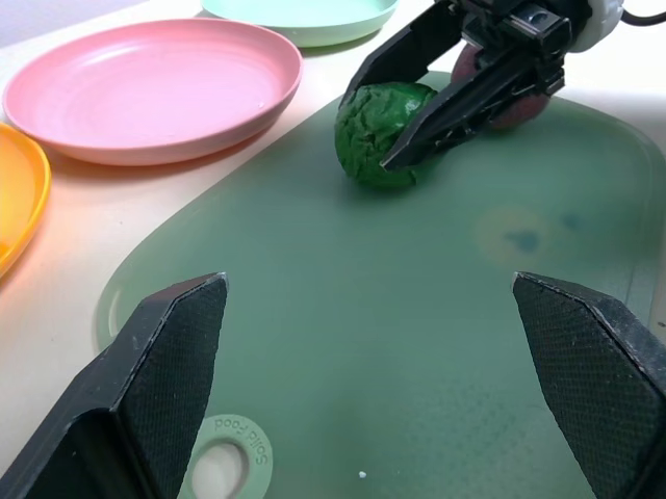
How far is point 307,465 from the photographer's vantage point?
0.436ft

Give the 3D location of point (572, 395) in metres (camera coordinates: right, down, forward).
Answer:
(0.045, 0.027, 0.076)

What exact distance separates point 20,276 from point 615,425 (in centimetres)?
23.7

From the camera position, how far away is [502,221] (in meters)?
0.207

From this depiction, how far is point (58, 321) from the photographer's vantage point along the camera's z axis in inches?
6.99

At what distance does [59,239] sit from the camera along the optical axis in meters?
0.212

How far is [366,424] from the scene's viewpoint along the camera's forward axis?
142 mm

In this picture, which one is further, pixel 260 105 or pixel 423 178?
pixel 260 105

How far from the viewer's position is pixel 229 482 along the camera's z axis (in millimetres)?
131

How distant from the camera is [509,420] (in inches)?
5.56

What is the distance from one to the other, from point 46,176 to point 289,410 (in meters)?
0.183

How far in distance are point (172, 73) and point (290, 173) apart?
0.171m

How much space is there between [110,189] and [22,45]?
28.8cm

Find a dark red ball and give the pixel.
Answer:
(520, 110)

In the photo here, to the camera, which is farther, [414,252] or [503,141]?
[503,141]

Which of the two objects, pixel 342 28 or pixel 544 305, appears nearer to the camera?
pixel 544 305

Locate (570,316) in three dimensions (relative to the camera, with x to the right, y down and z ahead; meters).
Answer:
(0.045, 0.012, 0.076)

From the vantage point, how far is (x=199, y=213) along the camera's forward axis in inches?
8.70
